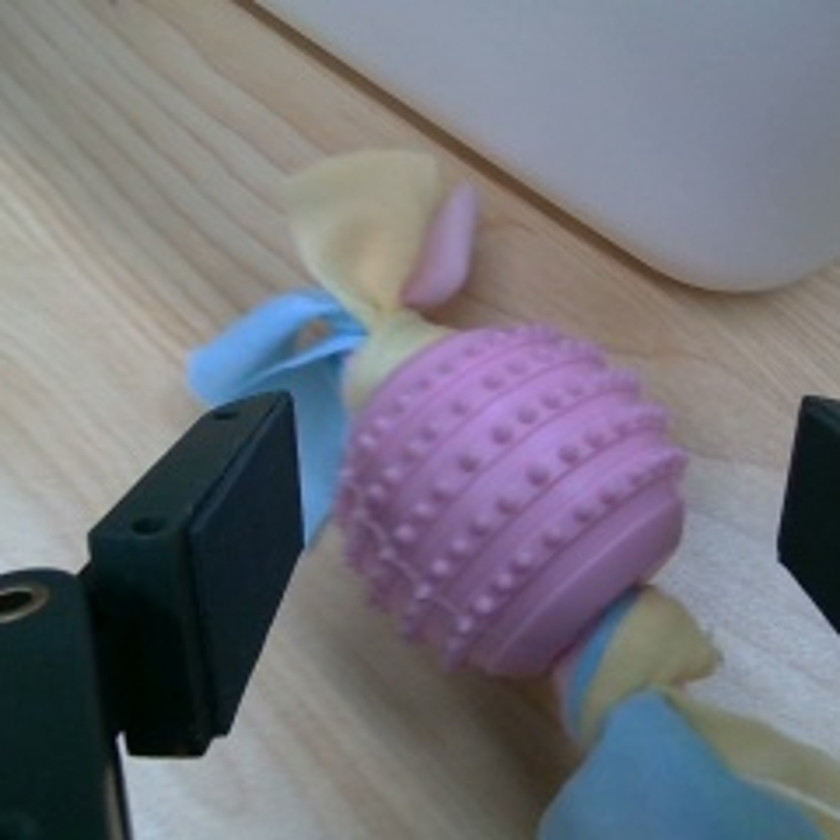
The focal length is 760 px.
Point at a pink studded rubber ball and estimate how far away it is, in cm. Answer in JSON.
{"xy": [509, 505], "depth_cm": 10.5}
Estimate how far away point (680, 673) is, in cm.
10.4
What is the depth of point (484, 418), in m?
0.11
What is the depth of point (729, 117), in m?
0.13
